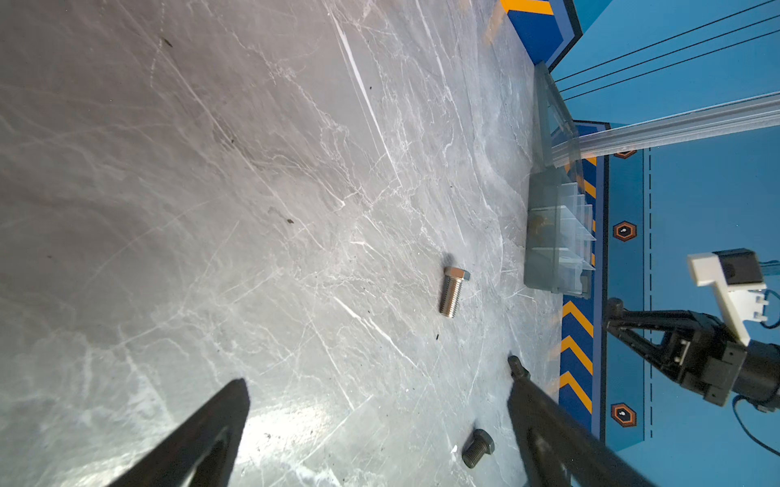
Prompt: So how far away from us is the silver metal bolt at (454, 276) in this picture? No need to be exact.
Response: ~11 in

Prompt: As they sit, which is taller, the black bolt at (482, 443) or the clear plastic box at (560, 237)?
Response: The clear plastic box

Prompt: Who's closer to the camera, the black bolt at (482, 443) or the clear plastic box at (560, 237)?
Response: The black bolt

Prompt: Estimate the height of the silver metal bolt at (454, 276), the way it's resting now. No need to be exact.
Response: ~1 in

